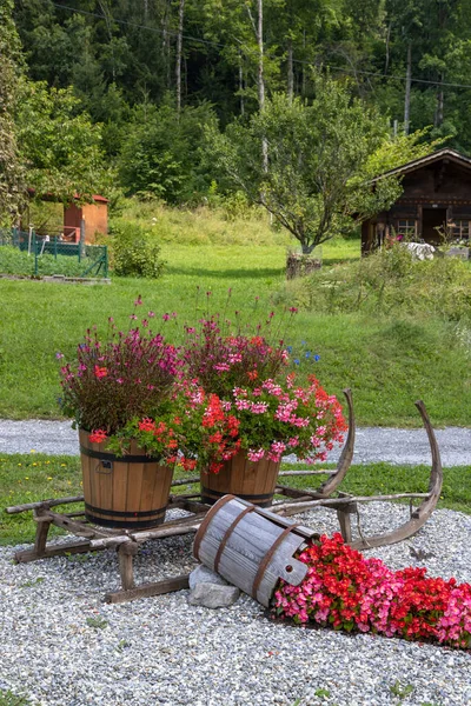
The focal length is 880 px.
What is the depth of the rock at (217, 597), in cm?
514.1
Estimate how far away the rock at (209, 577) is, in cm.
533.2
